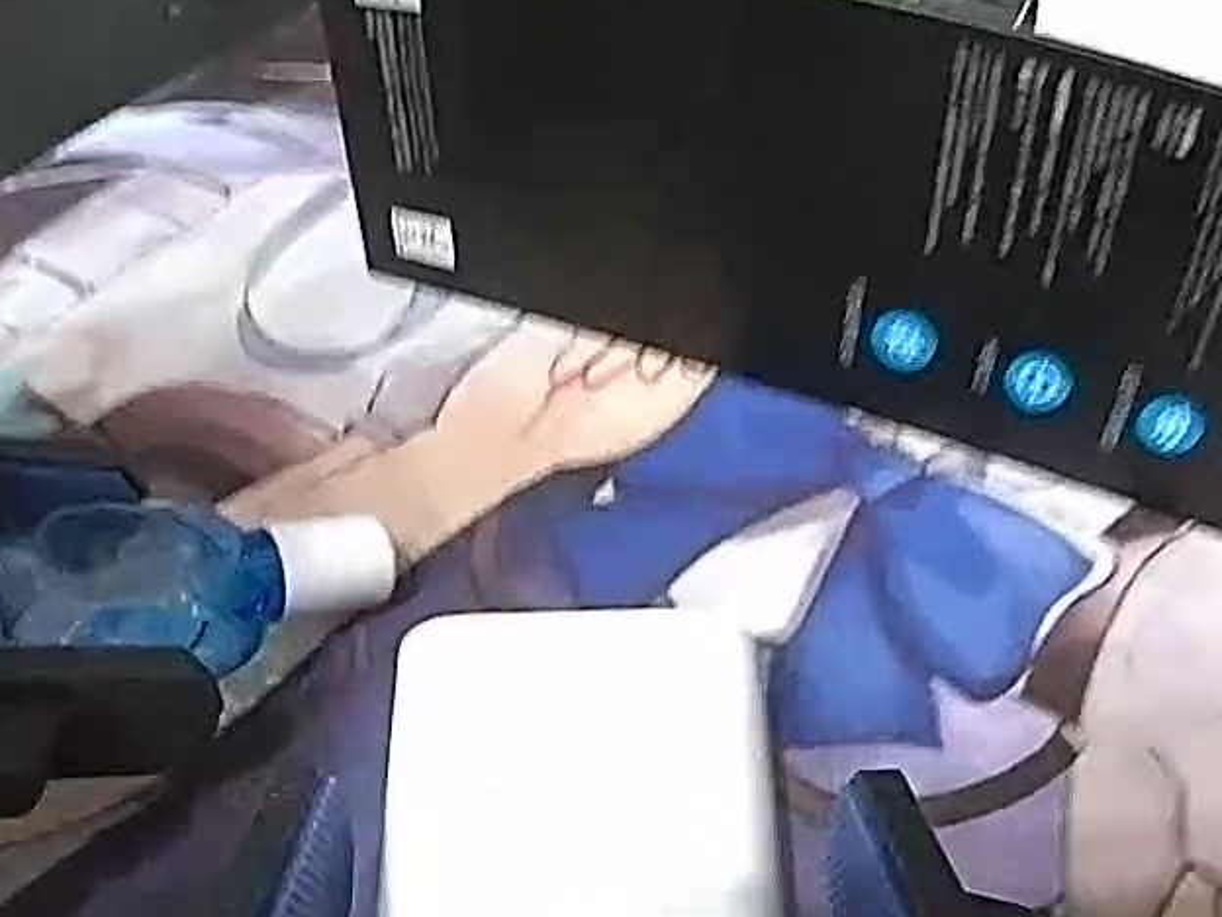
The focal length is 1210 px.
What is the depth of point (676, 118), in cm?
16.7
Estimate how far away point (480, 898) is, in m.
0.11
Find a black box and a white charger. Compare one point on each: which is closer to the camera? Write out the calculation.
Black box: pixel (1081, 267), depth: about 15.3 cm
White charger: pixel (582, 831), depth: about 11.2 cm
Depths: 11.2 < 15.3
Answer: white charger
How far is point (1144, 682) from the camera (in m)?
0.15
